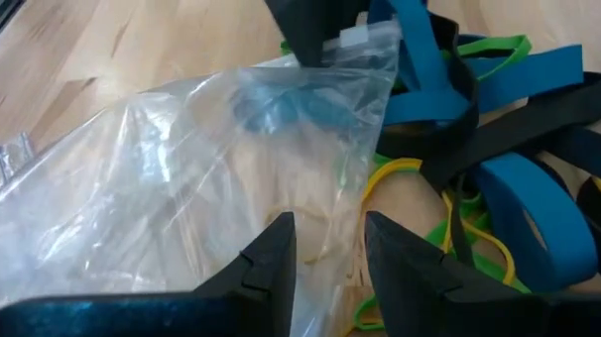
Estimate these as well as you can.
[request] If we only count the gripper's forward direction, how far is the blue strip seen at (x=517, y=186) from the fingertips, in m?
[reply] 0.013
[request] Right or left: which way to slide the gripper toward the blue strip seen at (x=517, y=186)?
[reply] right
